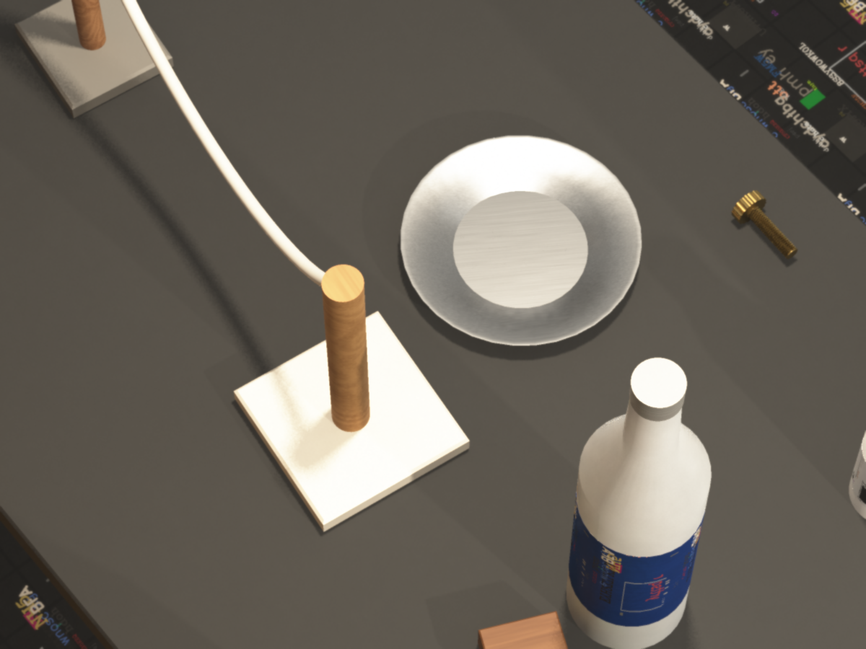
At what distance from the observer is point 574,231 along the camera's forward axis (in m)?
1.924

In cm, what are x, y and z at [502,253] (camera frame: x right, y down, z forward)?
(4.7, -4.8, 191.6)

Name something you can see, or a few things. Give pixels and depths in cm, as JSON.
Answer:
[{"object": "bolt", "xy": [755, 214], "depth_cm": 191.6}, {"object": "bottle", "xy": [638, 515], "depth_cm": 161.7}]

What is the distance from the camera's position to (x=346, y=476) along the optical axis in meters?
1.828

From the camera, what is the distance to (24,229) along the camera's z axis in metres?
1.930

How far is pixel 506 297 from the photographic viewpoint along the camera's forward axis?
1.900m

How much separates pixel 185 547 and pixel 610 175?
0.384 m

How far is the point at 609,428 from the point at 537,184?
35.2 cm

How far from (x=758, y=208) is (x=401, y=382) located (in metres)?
0.272

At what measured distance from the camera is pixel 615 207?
1.920m

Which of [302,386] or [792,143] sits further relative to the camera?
[792,143]

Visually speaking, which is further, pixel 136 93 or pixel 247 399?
pixel 136 93

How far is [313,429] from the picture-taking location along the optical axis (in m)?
1.844

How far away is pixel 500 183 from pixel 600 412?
181 mm

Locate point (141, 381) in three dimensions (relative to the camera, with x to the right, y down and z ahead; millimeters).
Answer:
(-192, 37, 1877)

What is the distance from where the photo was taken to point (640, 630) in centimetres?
176.1

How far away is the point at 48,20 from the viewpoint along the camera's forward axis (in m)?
1.990
